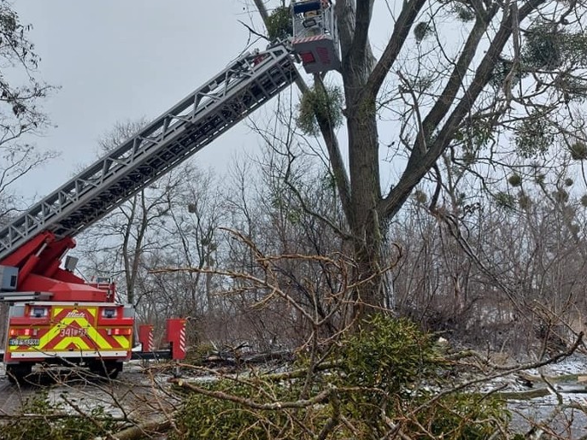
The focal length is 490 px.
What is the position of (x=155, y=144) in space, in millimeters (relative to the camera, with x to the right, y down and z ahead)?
(-2218, -1213, 7718)

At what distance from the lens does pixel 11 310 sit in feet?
22.7

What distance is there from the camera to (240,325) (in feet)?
34.3

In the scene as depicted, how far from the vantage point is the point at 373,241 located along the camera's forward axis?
271 inches

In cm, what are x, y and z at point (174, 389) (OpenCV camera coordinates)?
(-79, 112, 322)

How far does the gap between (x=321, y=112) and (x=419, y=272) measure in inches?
161

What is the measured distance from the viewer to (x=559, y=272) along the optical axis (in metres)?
11.2

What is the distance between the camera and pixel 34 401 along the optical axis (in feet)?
11.2

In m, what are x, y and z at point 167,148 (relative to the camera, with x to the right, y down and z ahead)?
(-2.08, -1.19, 7.92)

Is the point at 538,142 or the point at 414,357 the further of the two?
the point at 538,142

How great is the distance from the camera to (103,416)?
147 inches

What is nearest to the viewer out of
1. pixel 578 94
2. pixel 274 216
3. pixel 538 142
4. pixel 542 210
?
pixel 578 94

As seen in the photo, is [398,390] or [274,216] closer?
[398,390]

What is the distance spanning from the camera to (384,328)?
3010 mm

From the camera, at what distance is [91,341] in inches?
278

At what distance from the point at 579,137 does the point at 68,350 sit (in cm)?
715

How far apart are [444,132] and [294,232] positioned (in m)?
4.77

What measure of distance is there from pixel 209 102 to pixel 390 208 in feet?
10.9

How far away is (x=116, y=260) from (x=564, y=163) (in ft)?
65.4

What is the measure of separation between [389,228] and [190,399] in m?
4.70

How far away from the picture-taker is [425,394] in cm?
290

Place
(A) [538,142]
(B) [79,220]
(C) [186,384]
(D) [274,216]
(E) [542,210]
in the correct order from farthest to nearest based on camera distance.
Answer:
(E) [542,210], (D) [274,216], (B) [79,220], (A) [538,142], (C) [186,384]
